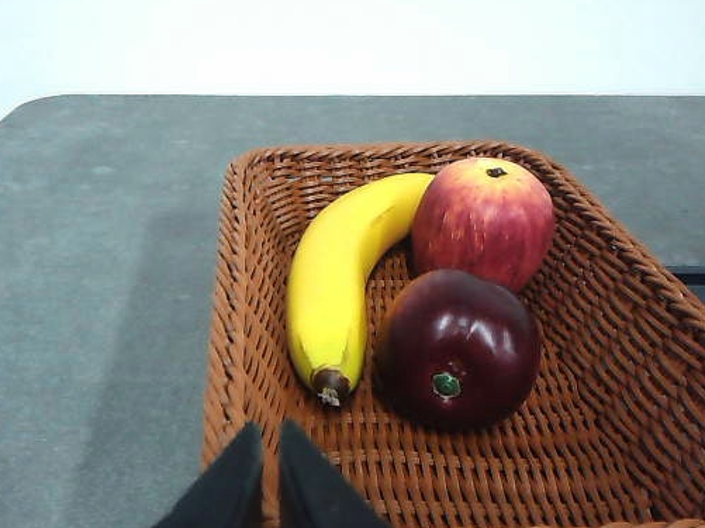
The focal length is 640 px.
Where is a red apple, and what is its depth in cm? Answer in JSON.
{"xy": [483, 223], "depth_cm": 30.9}
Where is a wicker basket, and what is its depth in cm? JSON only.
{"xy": [580, 497], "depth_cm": 24.1}
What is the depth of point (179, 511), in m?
0.088
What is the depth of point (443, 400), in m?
0.246
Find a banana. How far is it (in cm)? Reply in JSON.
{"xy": [349, 235], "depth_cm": 32.8}
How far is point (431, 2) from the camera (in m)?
0.652
